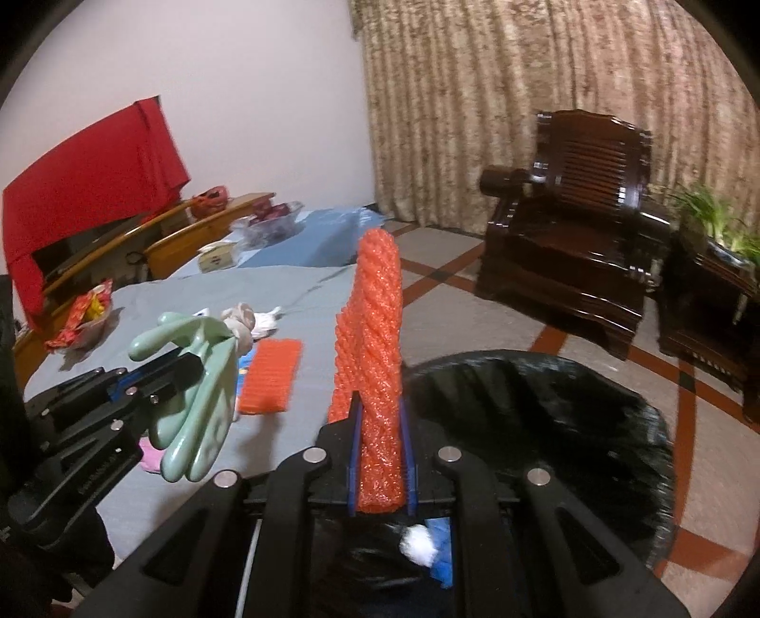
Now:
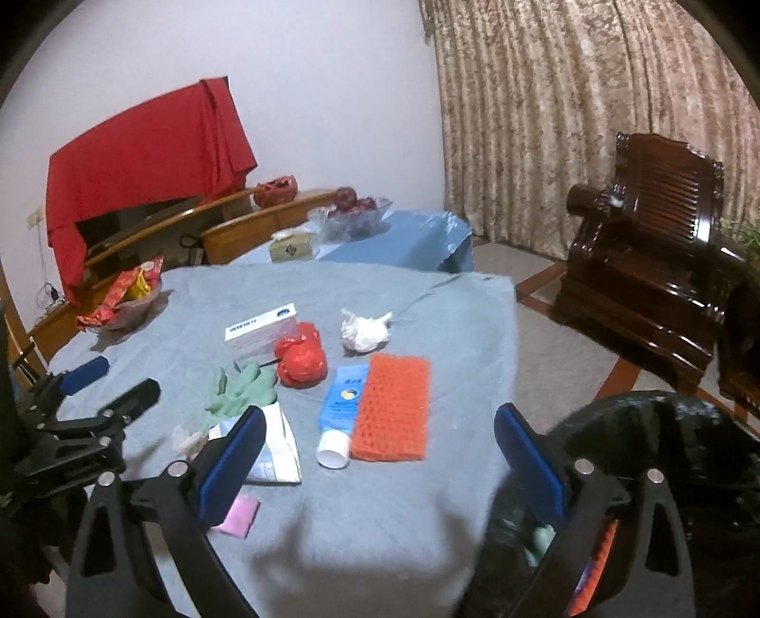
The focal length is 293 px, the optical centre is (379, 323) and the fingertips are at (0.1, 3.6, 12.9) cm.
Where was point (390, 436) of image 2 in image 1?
[264, 396]
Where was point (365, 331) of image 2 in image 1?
[258, 323]
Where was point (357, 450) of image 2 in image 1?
[242, 406]
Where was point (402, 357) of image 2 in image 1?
[282, 341]
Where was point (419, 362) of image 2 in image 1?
[294, 343]
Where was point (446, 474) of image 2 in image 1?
[298, 419]
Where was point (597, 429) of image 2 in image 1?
[426, 385]
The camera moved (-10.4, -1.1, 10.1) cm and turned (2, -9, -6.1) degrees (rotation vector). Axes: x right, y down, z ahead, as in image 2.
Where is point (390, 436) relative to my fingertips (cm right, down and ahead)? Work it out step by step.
Same point in image 1: (264, 396)
Lens distortion: too large to triangulate
Depth ≈ 23.9 cm
Right of the camera ≈ 0.9 cm
Down from the camera ≈ 9.7 cm
Offset = (right, down, depth) − fingertips = (0.9, 9.7, 23.9) − (0.1, 3.6, 12.9) = (0.8, 6.1, 11.0) cm
Would the fingertips close on that exact spot? no
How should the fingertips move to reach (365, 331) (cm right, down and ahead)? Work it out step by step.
Same point in image 1: (258, 323)
Lens distortion: too large to triangulate
Depth ≈ 35.3 cm
Right of the camera = (x − centre x) × depth / focal length = (365 − 379) × 35.3 / 293 = -1.7 cm
Down from the camera = (y − centre y) × depth / focal length = (331 − 323) × 35.3 / 293 = 1.0 cm
Offset = (right, down, depth) − fingertips = (-1.7, 1.0, 35.3) − (0.1, 3.6, 12.9) = (-1.8, -2.6, 22.4) cm
Would the fingertips close on that exact spot? no
